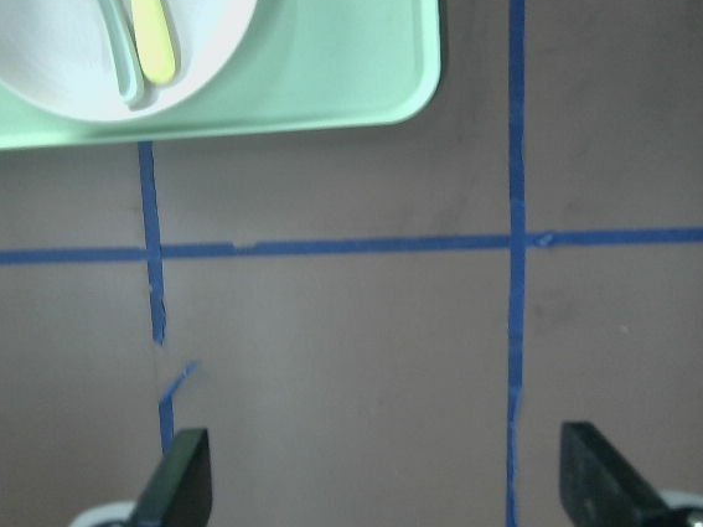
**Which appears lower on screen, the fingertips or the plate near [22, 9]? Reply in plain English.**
In the image, the fingertips appear lower than the plate near [22, 9].

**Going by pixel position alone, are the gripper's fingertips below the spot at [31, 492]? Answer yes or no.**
No.

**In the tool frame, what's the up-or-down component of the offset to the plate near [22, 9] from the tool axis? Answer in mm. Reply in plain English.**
The up/down offset of the plate near [22, 9] from the tool axis, in the gripper's frame, is 176 millimetres up.

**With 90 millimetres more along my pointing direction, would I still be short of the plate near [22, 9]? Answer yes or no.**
Yes

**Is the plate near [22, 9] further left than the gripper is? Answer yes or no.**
Yes

